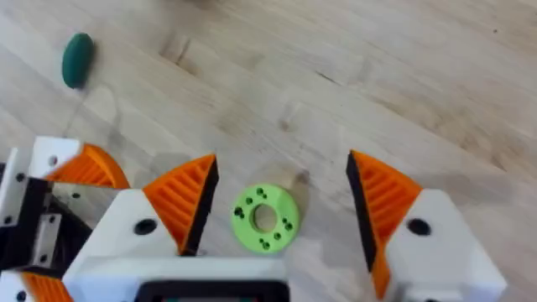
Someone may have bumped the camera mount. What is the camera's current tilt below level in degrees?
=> 74 deg.
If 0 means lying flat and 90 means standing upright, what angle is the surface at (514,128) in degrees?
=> 0 deg.
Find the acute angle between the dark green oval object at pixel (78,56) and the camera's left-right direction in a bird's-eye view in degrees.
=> 79 deg.
